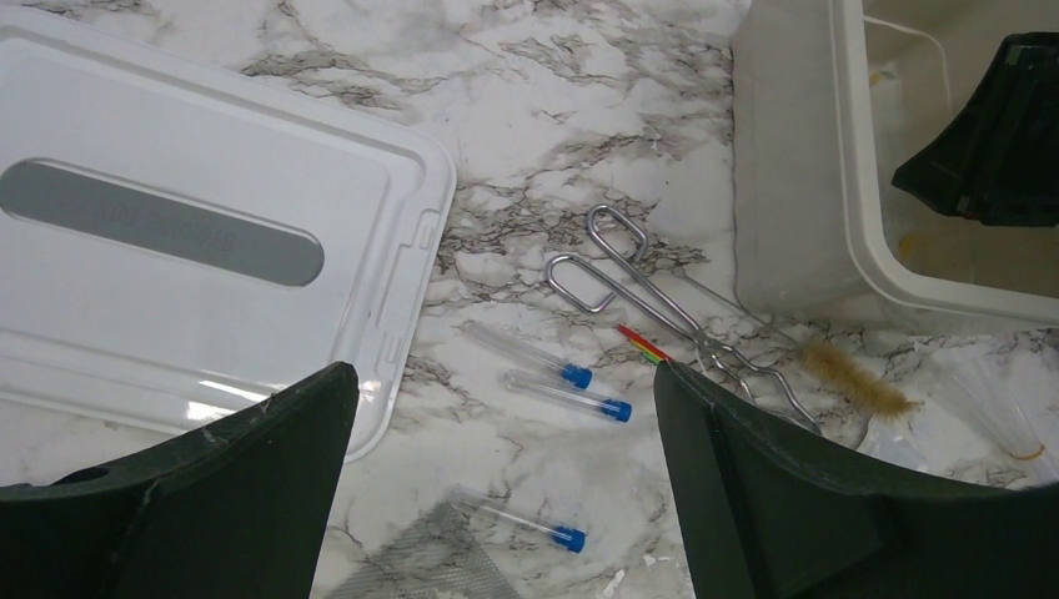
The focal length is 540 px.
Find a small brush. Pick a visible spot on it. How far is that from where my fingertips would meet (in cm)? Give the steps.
Where the fingertips would meet: pixel (507, 374), depth ≈ 14.9 cm
Small brush: pixel (856, 381), depth ≈ 37.8 cm
Ahead = object depth - fingertip depth = 37.8 - 14.9 = 22.9 cm
Right of the fingertips ≈ 23.4 cm
Down from the fingertips ≈ 3.4 cm
Straight-line distance = √(ahead² + right² + down²) = √(22.9² + 23.4² + 3.4²) = 32.9 cm
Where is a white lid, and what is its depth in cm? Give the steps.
Pixel: (186, 275)
Edge pixels: (135, 426), (234, 73)
Size in the image = √((234 - 135)² + (426 - 73)²) = 367 px
Actual size ≈ 21.6 cm
Distance = focal length · actual size / size in the image = 540 · 21.6 / 367 = 31.8 cm
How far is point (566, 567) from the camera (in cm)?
32.6
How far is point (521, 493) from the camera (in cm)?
32.9
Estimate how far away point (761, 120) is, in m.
0.377
